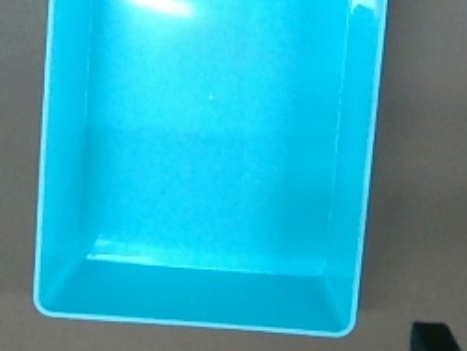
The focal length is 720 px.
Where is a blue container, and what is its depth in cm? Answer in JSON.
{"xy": [219, 17], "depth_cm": 61.5}
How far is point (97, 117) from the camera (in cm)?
62.0
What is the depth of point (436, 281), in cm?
63.2
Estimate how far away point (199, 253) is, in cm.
63.3
